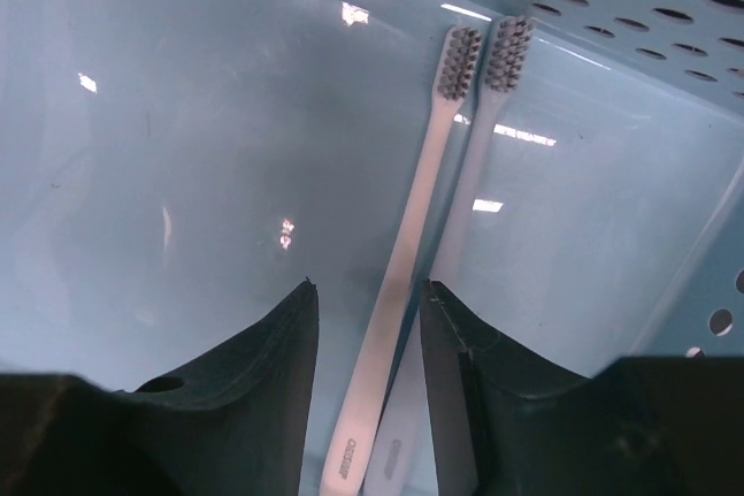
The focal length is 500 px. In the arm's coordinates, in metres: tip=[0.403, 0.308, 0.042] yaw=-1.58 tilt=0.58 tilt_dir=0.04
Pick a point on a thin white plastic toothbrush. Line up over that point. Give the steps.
Thin white plastic toothbrush: pixel (352, 439)
Where the gripper would land: (353, 263)
Offset right in the image ≈ -0.001 m
Offset up in the image ≈ -0.068 m
Image right, in the arm's axes = (cos(yaw), sin(yaw)) = (cos(-1.58), sin(-1.58)) = (-0.009, -1.000)
Image up, in the arm's axes = (-sin(yaw), cos(yaw)) = (1.000, -0.009)
Move = offset right · image right + offset up · image up = -0.001 · (-0.009, -1.000) + (-0.068) · (1.000, -0.009) = (-0.068, 0.002) m
Goal = tip + move = (0.403, 0.308) + (-0.068, 0.002) = (0.335, 0.310) m
Length of the move = √((-0.068)² + 0.002²) = 0.068 m
Lined up to begin with (within 0.02 m)? 0.068 ≥ 0.02, so no
